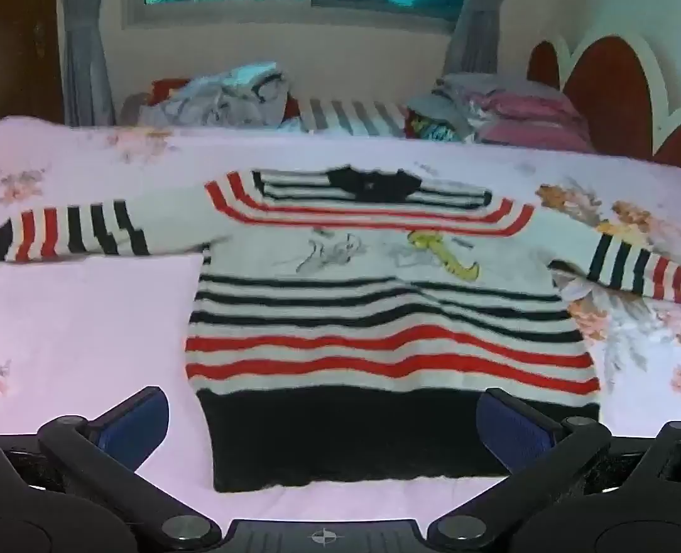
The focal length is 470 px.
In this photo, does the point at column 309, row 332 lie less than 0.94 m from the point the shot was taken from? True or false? true
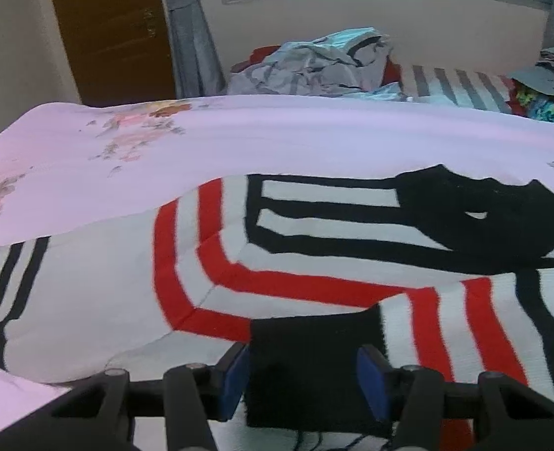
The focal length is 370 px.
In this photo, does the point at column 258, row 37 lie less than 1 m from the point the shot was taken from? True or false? false
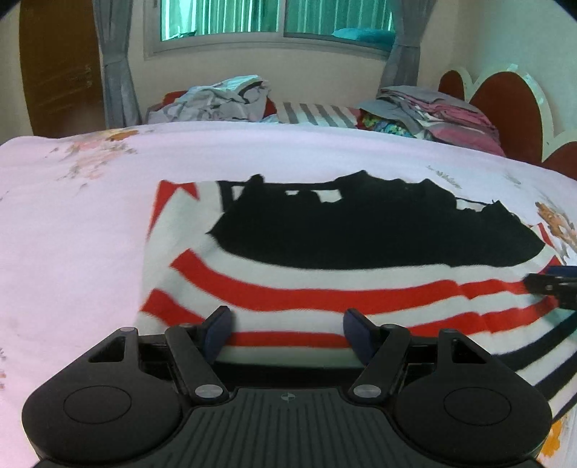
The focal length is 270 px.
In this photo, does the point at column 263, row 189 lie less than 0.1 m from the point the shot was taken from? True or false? false
